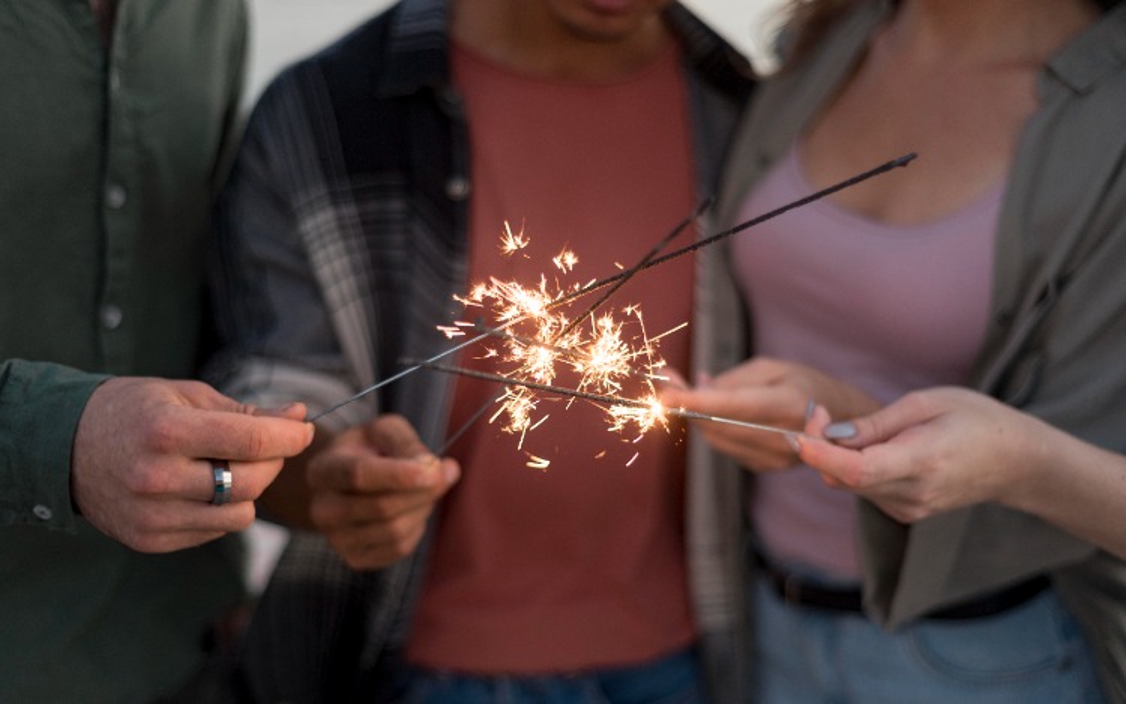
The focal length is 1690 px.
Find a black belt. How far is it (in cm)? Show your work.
Pixel: (855, 598)
Edge pixels: (770, 583), (1044, 589)
Size in pixels = √((1044 − 770)² + (589 − 583)²) = 274 px
Real size ≈ 22.0 cm
Distance from the camera = focal length × real size ÷ size in pixels = 1690 × 22.0 ÷ 274 = 135.7 cm
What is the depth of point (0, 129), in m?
1.171
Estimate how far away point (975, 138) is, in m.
1.289
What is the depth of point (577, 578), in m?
1.366
